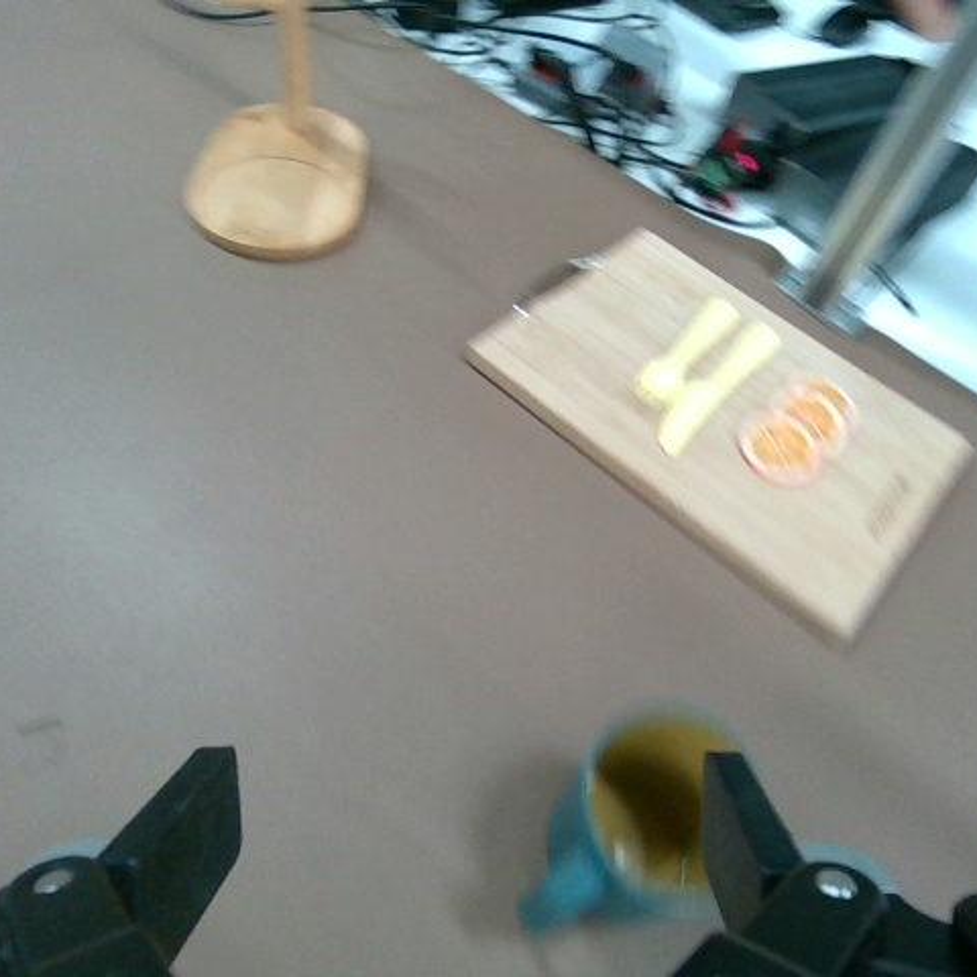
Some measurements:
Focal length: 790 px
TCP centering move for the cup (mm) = right 66, down 126
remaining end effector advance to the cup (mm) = 231
